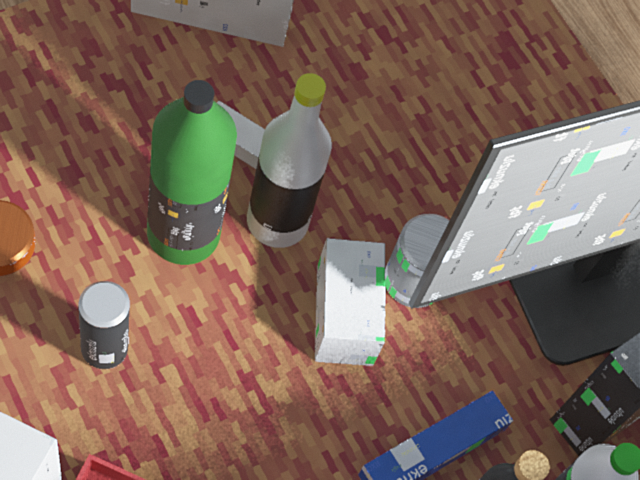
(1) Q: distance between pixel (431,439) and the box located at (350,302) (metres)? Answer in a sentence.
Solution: That's roughly 0.18m.
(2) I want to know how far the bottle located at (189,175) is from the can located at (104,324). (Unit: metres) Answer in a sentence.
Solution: I'd say 0.18m.
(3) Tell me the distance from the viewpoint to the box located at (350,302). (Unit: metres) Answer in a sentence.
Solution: It's about 1.51m away.
